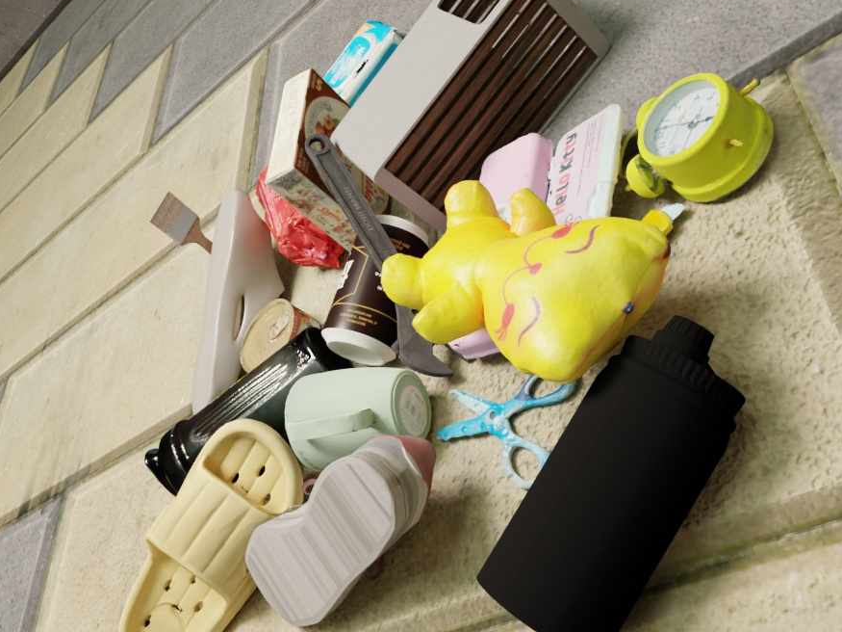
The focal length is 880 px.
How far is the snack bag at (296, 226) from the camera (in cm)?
99.6
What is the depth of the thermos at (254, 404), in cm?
85.8
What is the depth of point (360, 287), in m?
0.787
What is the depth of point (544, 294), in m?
0.568
